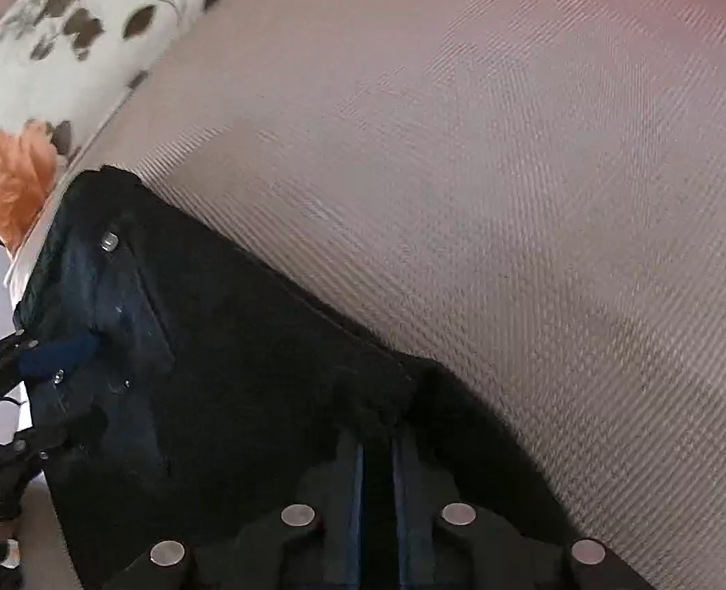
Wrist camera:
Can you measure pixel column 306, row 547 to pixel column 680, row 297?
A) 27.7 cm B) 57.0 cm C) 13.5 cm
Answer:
C) 13.5 cm
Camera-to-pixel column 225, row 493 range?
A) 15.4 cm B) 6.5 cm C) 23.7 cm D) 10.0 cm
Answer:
A) 15.4 cm
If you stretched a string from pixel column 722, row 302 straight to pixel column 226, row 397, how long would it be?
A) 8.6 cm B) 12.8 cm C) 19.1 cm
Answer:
C) 19.1 cm
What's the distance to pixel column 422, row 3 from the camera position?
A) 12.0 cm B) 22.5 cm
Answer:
B) 22.5 cm
